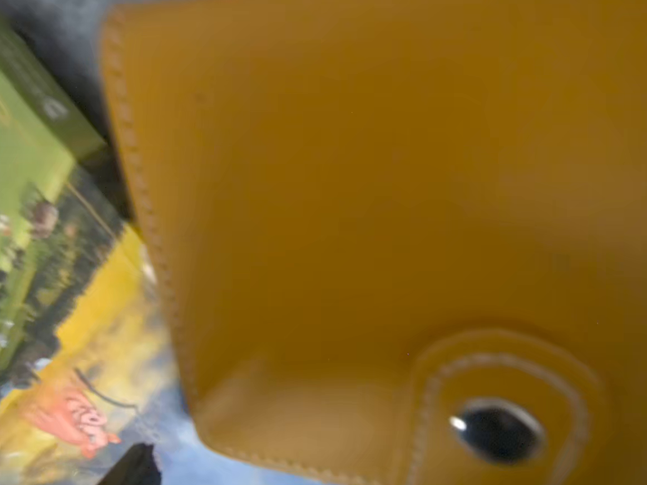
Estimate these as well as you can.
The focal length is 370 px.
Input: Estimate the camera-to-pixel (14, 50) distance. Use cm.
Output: Approximately 6.8 centimeters
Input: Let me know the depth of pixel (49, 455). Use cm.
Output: Approximately 12.1 centimeters
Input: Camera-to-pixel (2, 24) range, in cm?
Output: Approximately 6.9 centimeters
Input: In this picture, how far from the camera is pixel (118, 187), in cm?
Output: Approximately 7.4 centimeters
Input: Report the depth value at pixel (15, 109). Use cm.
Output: Approximately 6.9 centimeters
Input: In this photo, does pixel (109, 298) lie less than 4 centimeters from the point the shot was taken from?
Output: No
